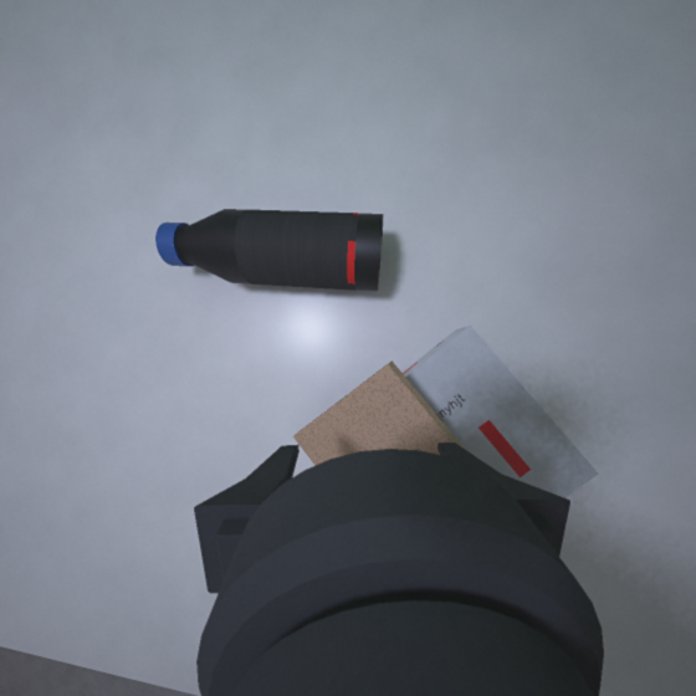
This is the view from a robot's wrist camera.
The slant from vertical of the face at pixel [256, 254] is 63 deg.
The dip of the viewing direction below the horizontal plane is 84 deg.
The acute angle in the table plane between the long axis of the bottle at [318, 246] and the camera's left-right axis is 5 deg.
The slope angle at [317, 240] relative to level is 4 deg.
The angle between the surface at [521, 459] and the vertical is 90 deg.
